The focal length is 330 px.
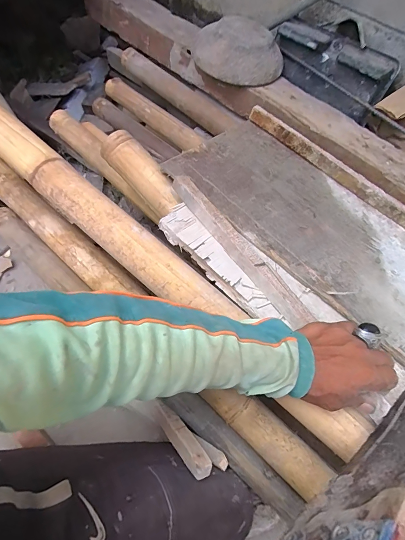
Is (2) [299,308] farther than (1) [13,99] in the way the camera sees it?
No

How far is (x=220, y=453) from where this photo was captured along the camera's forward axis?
0.473 metres

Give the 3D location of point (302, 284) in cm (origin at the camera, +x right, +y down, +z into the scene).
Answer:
(14.7, 2.1, 48.0)

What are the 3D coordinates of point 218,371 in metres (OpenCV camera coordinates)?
(0.015, 0.096, 0.309)

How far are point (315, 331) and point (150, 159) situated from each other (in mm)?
381

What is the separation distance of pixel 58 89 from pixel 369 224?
952 millimetres

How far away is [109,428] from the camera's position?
0.692 meters

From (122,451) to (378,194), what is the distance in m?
0.627

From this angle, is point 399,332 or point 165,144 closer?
point 399,332

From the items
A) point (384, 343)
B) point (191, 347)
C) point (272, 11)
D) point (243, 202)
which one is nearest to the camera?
point (191, 347)

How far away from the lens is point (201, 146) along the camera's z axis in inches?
23.10

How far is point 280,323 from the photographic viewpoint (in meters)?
0.376

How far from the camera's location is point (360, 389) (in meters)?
0.353

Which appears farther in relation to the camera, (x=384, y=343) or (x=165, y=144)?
(x=165, y=144)

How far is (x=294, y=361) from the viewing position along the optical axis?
1.119 feet

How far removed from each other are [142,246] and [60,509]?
318 mm

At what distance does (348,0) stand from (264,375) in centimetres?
82.0

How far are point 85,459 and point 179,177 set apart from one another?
1.371 ft

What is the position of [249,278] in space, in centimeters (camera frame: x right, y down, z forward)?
(6.6, 1.1, 45.6)

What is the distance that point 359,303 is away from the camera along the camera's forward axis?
483mm

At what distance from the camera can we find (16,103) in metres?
0.971

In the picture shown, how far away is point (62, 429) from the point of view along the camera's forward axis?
2.226 ft

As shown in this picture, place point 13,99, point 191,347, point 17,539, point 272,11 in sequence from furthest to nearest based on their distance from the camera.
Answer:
point 13,99 > point 272,11 > point 17,539 > point 191,347
